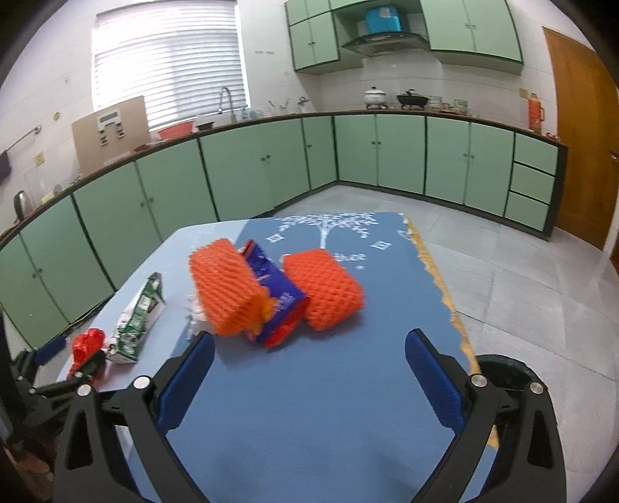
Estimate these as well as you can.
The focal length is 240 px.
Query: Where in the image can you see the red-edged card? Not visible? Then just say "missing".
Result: missing
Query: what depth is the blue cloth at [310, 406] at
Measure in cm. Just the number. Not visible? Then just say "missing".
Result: 17.7
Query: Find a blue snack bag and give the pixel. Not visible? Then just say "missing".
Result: [279, 298]
